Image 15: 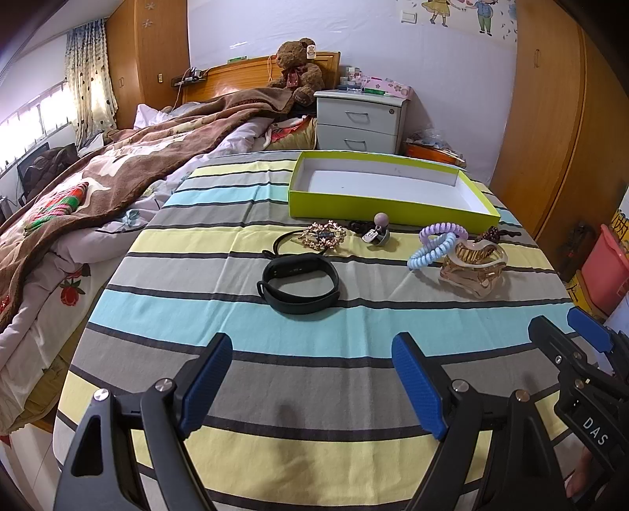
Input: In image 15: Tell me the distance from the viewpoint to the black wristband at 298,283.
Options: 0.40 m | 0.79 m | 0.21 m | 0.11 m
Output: 0.21 m
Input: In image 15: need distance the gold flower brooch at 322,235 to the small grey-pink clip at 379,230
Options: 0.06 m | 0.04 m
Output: 0.06 m
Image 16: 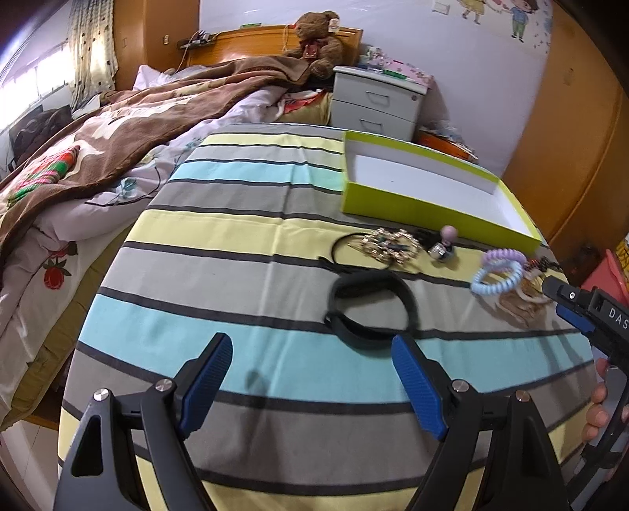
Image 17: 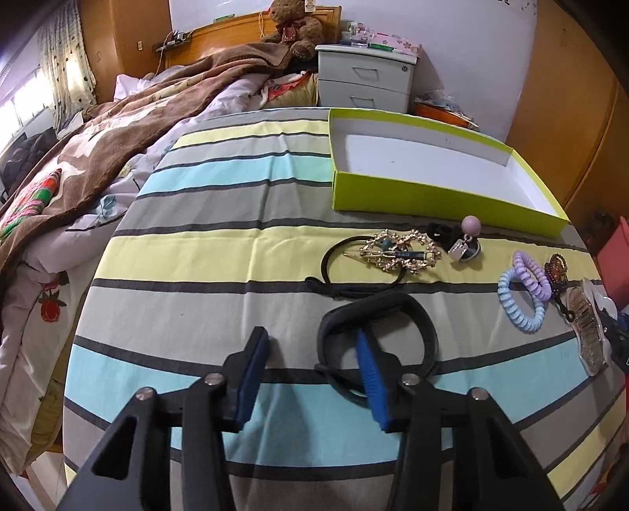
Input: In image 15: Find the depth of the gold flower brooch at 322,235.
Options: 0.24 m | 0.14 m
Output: 0.24 m
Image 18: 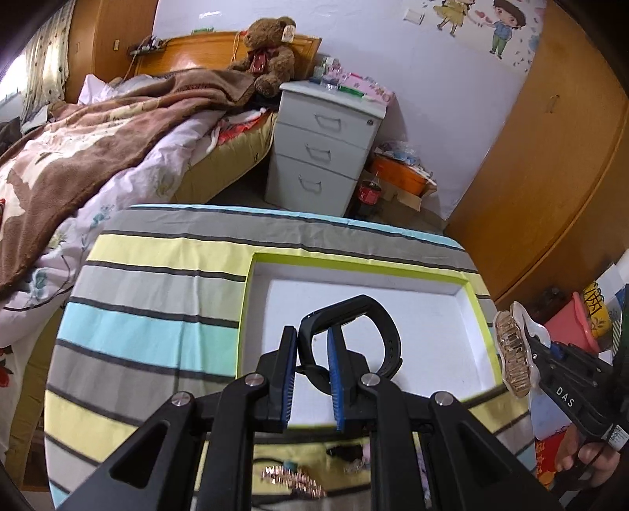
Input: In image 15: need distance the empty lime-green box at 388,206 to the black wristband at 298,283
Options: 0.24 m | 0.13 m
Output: 0.13 m
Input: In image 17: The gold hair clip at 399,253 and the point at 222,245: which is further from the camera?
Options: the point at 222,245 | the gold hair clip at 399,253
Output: the point at 222,245
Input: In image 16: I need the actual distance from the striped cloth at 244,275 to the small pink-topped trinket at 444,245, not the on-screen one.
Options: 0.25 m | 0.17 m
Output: 0.17 m
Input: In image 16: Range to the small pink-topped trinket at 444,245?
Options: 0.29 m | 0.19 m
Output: 0.19 m
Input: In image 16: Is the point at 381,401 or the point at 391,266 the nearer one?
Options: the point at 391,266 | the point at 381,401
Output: the point at 381,401
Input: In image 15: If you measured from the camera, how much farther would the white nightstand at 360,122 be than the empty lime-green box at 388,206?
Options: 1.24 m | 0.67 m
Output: 0.67 m
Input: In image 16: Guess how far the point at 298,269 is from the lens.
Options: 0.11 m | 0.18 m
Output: 0.18 m
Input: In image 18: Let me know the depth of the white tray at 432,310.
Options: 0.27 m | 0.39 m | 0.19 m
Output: 0.27 m
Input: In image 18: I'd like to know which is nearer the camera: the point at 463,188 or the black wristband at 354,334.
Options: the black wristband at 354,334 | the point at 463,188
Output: the black wristband at 354,334
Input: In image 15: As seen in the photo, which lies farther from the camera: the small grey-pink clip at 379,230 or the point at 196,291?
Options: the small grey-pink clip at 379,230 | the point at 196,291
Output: the small grey-pink clip at 379,230
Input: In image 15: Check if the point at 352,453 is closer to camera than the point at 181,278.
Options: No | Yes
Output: Yes
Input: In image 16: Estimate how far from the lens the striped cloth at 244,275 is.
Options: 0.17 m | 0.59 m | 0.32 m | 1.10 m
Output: 0.17 m
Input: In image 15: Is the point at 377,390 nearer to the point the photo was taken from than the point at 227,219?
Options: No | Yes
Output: Yes
